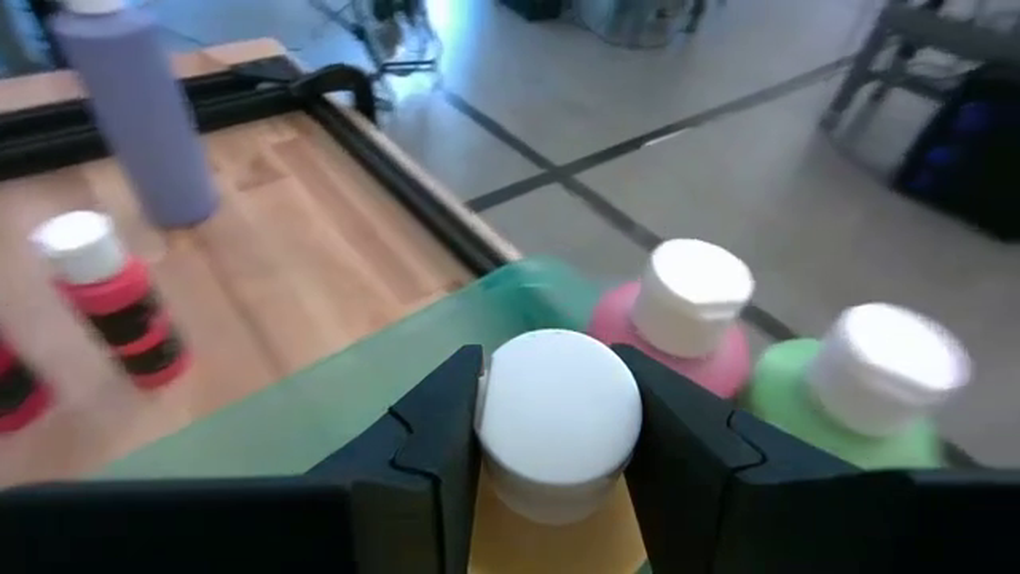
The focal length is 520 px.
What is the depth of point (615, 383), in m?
0.088
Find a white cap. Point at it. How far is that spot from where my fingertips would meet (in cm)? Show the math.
Where the fingertips would meet: at (557, 369), depth ≈ 10.9 cm
White cap: at (890, 367), depth ≈ 12.2 cm
Forward = object depth - fingertip depth = 12.2 - 10.9 = 1.3 cm
Right of the fingertips ≈ 8.0 cm
Down from the fingertips ≈ 0.2 cm
Total distance = sqrt(forward^2 + right^2 + down^2) = sqrt(1.3^2 + 8.0^2 + 0.2^2) = 8.1 cm
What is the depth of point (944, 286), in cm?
172.6
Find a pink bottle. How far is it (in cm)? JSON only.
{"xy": [666, 313], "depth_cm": 15.7}
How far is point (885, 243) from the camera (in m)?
1.863
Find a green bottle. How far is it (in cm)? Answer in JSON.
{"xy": [848, 389], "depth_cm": 12.9}
